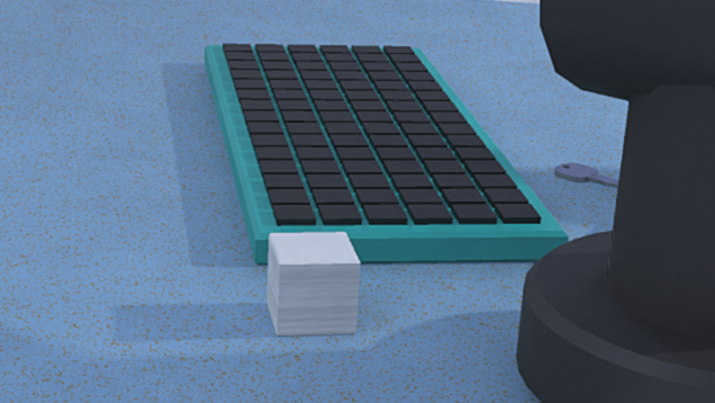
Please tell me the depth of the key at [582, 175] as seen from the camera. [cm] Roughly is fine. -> 71 centimeters
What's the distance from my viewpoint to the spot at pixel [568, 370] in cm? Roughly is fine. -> 47 centimeters
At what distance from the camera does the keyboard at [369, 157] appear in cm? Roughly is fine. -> 67 centimeters
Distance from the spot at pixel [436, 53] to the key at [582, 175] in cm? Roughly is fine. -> 24 centimeters
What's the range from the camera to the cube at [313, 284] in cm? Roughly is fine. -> 52 centimeters
